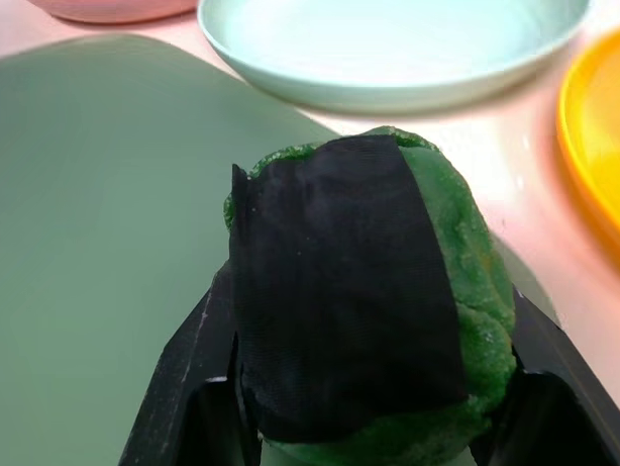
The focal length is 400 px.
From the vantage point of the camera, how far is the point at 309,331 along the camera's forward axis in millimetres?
56

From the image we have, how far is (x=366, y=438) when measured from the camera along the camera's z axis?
56 mm

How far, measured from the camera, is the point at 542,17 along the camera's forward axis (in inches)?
7.60

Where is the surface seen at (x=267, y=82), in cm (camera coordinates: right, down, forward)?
(-2.0, -6.9, 18.2)

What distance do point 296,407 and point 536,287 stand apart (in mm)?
97

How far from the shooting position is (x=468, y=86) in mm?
166

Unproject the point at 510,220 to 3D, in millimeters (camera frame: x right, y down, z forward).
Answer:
(69, -4, 138)

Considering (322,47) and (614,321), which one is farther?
(322,47)

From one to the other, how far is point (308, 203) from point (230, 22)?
0.691 feet

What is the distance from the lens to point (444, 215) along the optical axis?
0.207ft

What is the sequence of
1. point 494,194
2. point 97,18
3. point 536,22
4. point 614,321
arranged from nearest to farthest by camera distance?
point 614,321
point 494,194
point 536,22
point 97,18

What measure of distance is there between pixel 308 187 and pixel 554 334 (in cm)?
4.9

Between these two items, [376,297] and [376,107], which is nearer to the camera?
[376,297]

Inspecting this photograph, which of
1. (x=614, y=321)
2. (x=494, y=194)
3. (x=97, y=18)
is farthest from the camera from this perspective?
(x=97, y=18)

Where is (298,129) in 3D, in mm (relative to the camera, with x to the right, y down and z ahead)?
(-5, -45, 174)

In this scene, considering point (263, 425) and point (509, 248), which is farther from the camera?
point (509, 248)

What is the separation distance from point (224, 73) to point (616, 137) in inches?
7.01

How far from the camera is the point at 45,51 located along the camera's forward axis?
0.794 feet

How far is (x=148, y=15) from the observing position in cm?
24.7

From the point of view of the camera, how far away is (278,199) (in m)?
0.06

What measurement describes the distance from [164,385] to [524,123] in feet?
0.55

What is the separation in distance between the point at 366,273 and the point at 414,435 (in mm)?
24

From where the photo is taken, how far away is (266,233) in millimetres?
61
